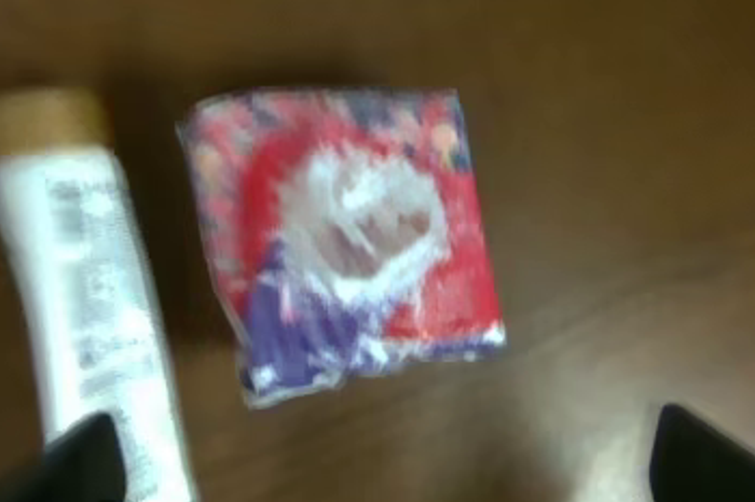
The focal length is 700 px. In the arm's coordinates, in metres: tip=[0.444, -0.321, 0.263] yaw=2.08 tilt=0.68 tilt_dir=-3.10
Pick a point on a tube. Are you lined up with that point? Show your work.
Tube: pixel (57, 186)
Going straight down, the gripper lands at: (201, 338)
Offset right in the image ≈ -0.064 m
Offset up in the image ≈ 0.063 m
Image right, in the arm's axes = (cos(yaw), sin(yaw)) = (cos(2.08), sin(2.08)) = (-0.487, 0.873)
Image up, in the arm's axes = (-sin(yaw), cos(yaw)) = (-0.873, -0.487)
Move = offset right × image right + offset up × image up = -0.064 × (-0.487, 0.873) + 0.063 × (-0.873, -0.487) = (-0.024, -0.087) m
Goal = tip + move = (0.444, -0.321) + (-0.024, -0.087) = (0.420, -0.408) m
Distance to move = √((-0.024)² + (-0.087)²) = 0.090 m
Lined up (within 0.02 m)? 0.090 ≥ 0.02, so no
